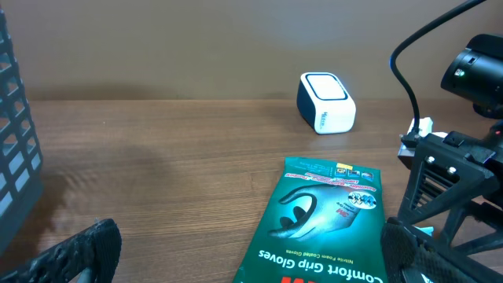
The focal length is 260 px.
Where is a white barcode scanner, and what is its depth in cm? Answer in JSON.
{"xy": [325, 103], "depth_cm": 47.9}
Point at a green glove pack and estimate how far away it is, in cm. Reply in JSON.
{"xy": [315, 246], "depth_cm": 25.6}
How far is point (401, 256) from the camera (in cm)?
8.0
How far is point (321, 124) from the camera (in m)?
0.487
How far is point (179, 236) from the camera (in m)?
0.281
